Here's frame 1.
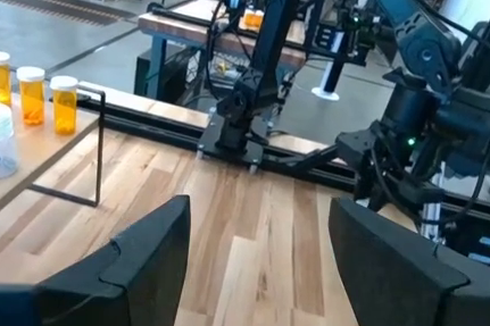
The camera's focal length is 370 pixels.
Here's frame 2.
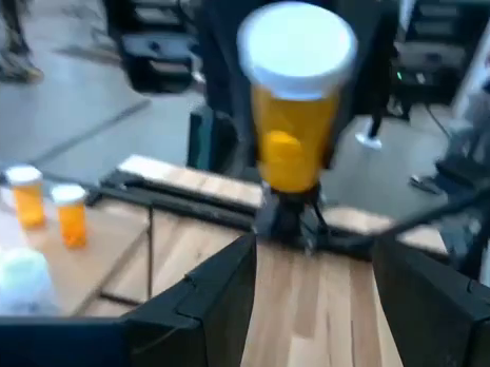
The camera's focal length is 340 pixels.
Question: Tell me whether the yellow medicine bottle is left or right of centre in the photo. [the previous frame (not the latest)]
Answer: Left.

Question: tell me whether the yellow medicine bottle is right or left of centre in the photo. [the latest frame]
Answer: Left.

